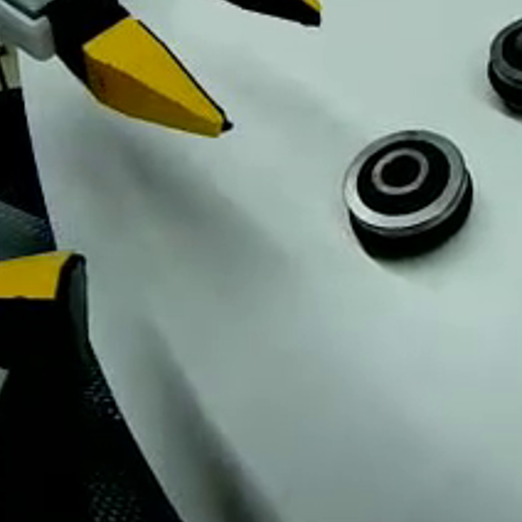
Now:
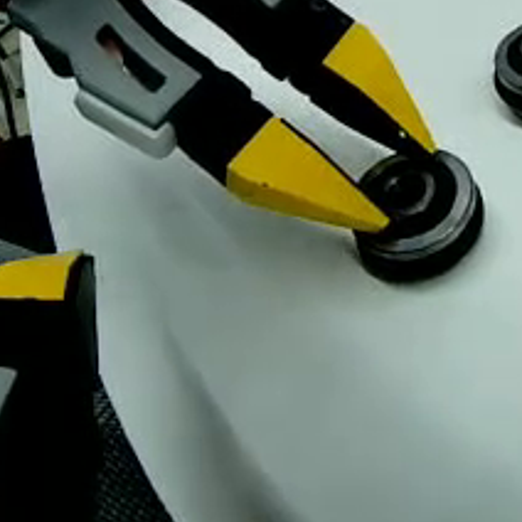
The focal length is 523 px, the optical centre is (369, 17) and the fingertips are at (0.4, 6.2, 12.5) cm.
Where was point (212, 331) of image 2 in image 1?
[197, 299]
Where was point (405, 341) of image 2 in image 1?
[390, 318]
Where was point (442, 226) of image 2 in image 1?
[433, 206]
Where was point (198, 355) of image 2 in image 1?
[182, 324]
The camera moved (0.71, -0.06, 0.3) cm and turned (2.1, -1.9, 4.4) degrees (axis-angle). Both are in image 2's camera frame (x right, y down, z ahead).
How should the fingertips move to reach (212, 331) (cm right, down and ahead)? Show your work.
Match in image 1: (197, 299)
Lens distortion: too large to triangulate
Depth: about 15.2 cm
Right of the camera: about -5.4 cm
Down from the camera: about 10.9 cm
From the fingertips = (right, down, depth) - fingertips = (-5.4, 10.9, 15.2) - (0.4, 6.2, 12.5) = (-5.8, 4.7, 2.7) cm
Would the fingertips close on that exact spot? no
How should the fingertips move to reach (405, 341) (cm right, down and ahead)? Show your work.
Match in image 1: (390, 318)
Lens distortion: large, but it has little effect on this depth
Without the rotation = (390, 318) rotated by (-2.1, 1.9, -4.4) degrees = (432, 342)
Parallax in x = 432 - 405 = 27 px
Pixels from centre = 432 - 369 = 63 px
Depth = (focal length * move right - pixels from centre * move ahead) / parallax = (523 * 0.71 - 63 * 0.3) / 27 = (371.33 - 18.9) / 27 = 352.43 / 27 = 13.1 cm
Right of the camera: about 1.0 cm
Down from the camera: about 9.4 cm
From the fingertips = (right, down, depth) - fingertips = (1.0, 9.4, 13.1) - (0.4, 6.2, 12.5) = (0.6, 3.2, 0.6) cm
Would the fingertips close on that exact spot? no
